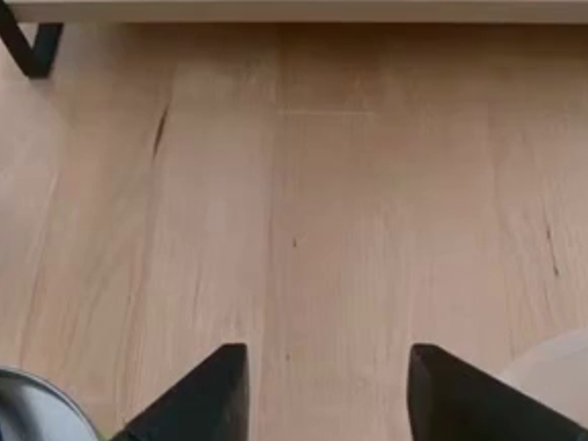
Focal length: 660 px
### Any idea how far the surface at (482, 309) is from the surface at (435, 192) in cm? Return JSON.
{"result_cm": 5.4}

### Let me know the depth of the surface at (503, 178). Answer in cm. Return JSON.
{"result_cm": 28.0}

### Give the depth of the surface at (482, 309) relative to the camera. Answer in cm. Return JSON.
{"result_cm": 25.3}

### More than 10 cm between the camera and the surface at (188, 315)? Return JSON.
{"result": true}

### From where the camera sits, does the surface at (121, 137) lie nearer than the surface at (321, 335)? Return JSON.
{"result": false}

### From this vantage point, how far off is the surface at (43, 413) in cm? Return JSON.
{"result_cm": 14.2}

